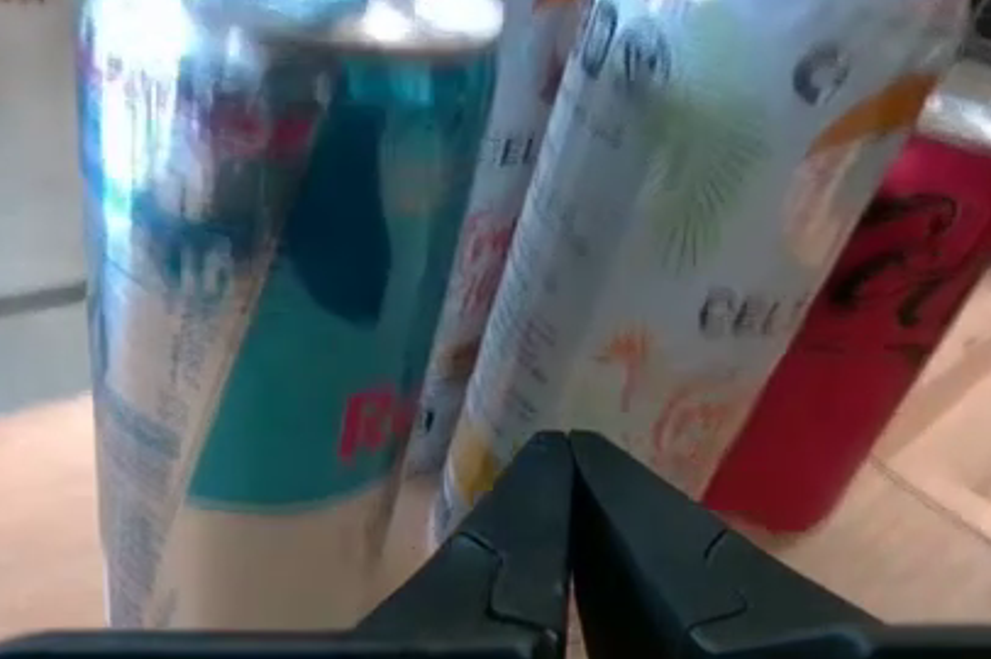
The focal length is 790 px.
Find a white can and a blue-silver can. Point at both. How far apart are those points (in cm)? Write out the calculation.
White can: at (772, 32), depth: about 10.5 cm
Blue-silver can: at (279, 101), depth: about 8.1 cm
Gap in the image plane: about 6.1 cm
Depth gap = 10.5 - 8.1 = 2.4 cm
Straight-line distance = sqrt(gap in the image plane^2 + depth gap^2) = sqrt(6.1^2 + 2.4^2) = 6.6 cm
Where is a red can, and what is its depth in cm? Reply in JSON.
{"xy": [940, 218], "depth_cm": 17.0}
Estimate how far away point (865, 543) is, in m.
0.24
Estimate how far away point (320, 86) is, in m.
0.08
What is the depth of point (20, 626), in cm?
15.8
